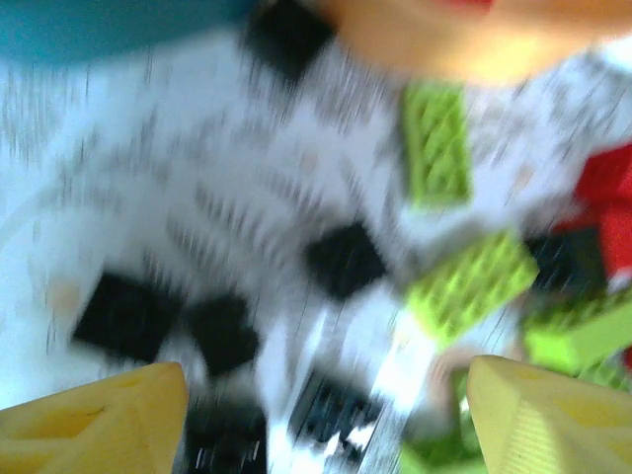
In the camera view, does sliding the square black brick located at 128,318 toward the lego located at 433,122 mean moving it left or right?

right

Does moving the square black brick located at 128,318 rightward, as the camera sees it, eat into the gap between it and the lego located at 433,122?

yes

